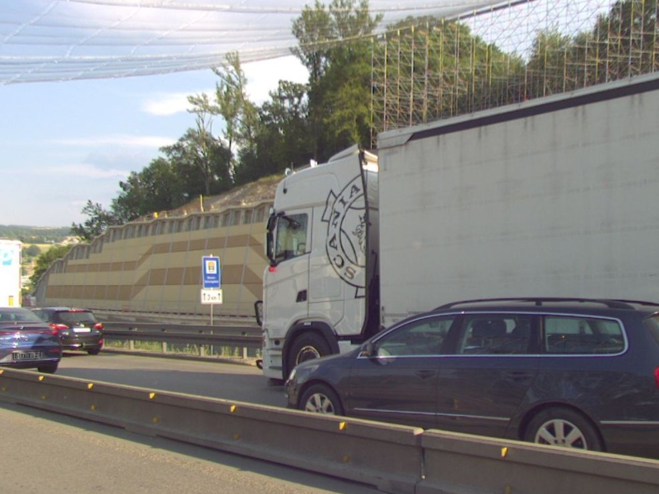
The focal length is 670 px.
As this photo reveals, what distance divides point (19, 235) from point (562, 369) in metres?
25.0

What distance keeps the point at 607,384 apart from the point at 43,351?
11.9 meters

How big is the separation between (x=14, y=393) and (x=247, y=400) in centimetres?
359

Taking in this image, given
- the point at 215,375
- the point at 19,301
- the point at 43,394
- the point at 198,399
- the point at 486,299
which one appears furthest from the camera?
the point at 19,301

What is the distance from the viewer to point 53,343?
1403cm

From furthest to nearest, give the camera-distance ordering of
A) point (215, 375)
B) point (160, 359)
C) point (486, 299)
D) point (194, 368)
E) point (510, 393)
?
point (160, 359) > point (194, 368) > point (215, 375) > point (486, 299) > point (510, 393)

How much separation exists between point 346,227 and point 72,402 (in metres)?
4.67

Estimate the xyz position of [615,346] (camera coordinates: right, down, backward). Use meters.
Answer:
(2.17, 0.73, -4.96)

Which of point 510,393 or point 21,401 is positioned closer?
point 510,393

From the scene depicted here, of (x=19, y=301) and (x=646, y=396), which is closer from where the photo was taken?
(x=646, y=396)

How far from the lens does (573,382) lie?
5.10 m

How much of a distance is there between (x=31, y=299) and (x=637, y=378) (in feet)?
83.2

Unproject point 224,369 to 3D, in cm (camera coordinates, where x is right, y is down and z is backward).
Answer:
(-249, 286, -1596)

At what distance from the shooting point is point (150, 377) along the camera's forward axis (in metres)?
14.2

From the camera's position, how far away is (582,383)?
5082mm

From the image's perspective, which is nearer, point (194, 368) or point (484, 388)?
point (484, 388)

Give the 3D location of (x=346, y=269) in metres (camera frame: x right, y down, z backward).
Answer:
(0.27, 0.35, -10.51)

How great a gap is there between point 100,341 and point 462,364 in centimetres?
1686

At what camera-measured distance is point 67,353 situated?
1425cm

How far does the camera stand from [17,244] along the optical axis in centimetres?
2615

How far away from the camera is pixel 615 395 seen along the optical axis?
483 centimetres

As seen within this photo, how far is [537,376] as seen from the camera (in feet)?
17.5

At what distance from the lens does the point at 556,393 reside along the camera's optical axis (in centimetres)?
516
